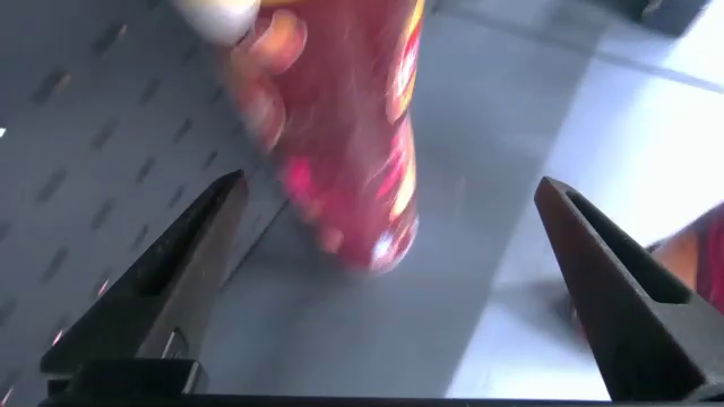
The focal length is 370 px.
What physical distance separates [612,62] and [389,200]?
11.89 inches

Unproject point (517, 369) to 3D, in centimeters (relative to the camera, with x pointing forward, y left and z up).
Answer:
(22.0, -9.2, -9.4)

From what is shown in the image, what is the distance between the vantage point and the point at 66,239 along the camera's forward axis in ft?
0.468

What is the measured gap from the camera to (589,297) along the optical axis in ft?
0.309

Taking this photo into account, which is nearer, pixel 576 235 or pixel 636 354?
pixel 636 354

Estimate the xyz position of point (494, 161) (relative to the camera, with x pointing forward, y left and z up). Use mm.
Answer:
(296, -106, 37)

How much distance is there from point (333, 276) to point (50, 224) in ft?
0.504

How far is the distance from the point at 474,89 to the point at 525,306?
19.4cm

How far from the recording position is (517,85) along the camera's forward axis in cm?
33.4

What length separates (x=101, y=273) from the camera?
162 mm

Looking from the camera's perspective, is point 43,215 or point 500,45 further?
point 500,45

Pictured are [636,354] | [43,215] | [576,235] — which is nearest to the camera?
[636,354]

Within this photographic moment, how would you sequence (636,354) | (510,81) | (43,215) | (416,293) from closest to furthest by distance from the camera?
(636,354), (43,215), (416,293), (510,81)

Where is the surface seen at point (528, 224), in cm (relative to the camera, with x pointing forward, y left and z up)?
(26.8, -12.0, -1.1)

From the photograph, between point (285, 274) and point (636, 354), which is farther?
point (285, 274)

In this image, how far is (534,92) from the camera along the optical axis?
329 millimetres

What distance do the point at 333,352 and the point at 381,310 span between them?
39 mm

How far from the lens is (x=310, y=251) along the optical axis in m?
0.259

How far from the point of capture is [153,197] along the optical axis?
168 mm

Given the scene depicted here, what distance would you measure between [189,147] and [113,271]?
65 millimetres

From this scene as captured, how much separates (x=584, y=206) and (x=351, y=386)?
0.556 feet

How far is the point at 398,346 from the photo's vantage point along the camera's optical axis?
22.8 centimetres

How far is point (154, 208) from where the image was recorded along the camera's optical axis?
172 millimetres
